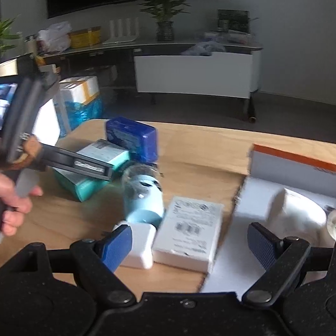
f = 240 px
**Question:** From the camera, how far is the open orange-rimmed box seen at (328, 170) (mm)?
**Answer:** 283

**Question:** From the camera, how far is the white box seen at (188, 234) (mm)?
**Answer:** 226

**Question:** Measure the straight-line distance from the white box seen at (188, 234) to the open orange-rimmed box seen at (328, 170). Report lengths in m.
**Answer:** 0.206

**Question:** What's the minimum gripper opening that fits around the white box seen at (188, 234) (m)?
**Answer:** 0.059

